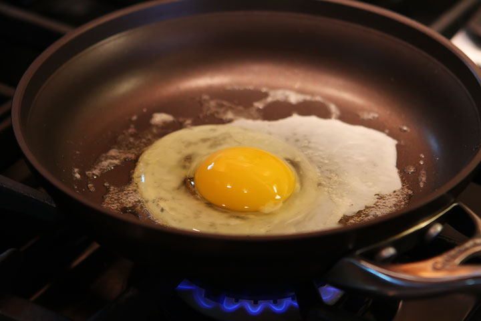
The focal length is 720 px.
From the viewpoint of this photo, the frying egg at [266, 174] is 29.6 centimetres away.
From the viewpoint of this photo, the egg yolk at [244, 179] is 29.3 centimetres away.
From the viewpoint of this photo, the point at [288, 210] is 28.8 centimetres away.
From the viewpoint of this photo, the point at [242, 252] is 22.9 centimetres away.
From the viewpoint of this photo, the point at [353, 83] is 36.7 centimetres away.
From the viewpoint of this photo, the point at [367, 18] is 35.9 centimetres away.
